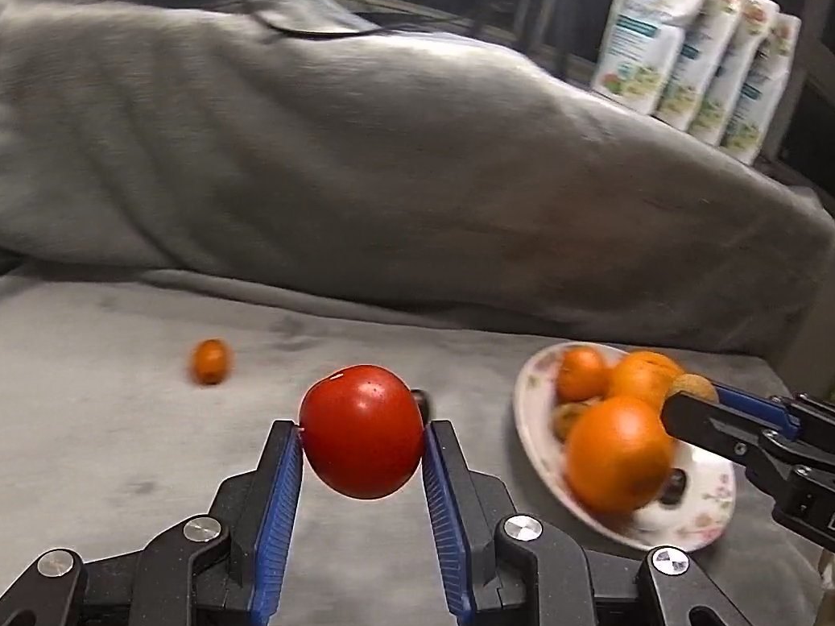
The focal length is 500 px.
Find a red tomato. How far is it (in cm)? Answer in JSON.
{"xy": [361, 420], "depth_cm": 10.9}
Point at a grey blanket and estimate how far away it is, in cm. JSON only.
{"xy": [427, 173], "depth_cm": 30.4}
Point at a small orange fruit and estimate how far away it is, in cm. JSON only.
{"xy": [620, 446], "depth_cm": 22.5}
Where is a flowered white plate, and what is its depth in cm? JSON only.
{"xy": [696, 523], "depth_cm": 23.9}
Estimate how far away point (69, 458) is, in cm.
22.2
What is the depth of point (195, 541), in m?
0.071
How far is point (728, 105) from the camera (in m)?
0.450
